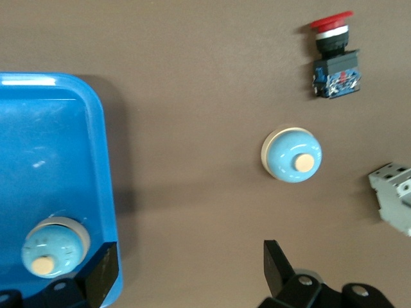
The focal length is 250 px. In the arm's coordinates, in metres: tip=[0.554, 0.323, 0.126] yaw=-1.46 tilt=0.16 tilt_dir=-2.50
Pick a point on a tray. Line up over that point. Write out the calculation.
Tray: at (45, 128)
Going straight down, the gripper lands at: (187, 178)
Gap right in the image ~ -0.145 m
Gap up in the image ~ 0.063 m
Image right, in the arm's axes = (cos(yaw), sin(yaw)) = (cos(-1.46), sin(-1.46)) = (0.111, -0.994)
Image up, in the arm's axes = (-sin(yaw), cos(yaw)) = (0.994, 0.111)
Move = gap right * image right + gap up * image up = -0.145 * (0.111, -0.994) + 0.063 * (0.994, 0.111) = (0.047, 0.151) m
New position = tip + move = (0.554, 0.323) + (0.047, 0.151) = (0.601, 0.474) m
Distance to move = sqrt(0.047**2 + 0.151**2) = 0.158 m
Lined up before the move (within 0.02 m)? 0.158 >= 0.02, so no
